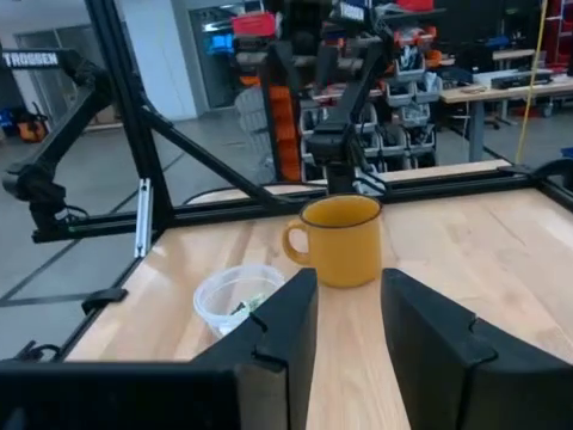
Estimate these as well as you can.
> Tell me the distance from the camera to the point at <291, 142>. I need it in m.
2.67 m.
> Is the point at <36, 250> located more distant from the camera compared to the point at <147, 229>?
Yep.
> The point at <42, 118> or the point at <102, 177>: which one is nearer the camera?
The point at <102, 177>.
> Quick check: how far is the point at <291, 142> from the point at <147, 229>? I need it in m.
2.05 m.
